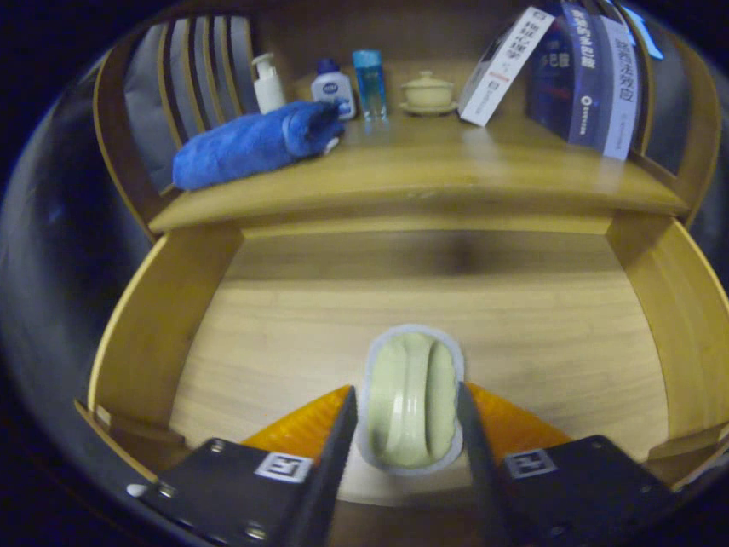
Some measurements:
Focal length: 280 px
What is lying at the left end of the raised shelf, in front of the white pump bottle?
It's a rolled blue towel.
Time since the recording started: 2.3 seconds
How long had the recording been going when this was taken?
2.3 seconds
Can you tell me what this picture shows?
A gripper with orange-lined fingers reaches toward a pale green scrubber with a handle on a light wooden surface, below a raised wooden shelf holding a towel, bottles, a lidded pot and boxes.
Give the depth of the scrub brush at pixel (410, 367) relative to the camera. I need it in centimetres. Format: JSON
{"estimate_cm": 17.2}
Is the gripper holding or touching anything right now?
Its fingers are on either side of the pale green handled scrubber, but it's not clear whether they are touching it.
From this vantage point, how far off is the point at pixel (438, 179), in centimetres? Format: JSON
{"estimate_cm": 18.2}
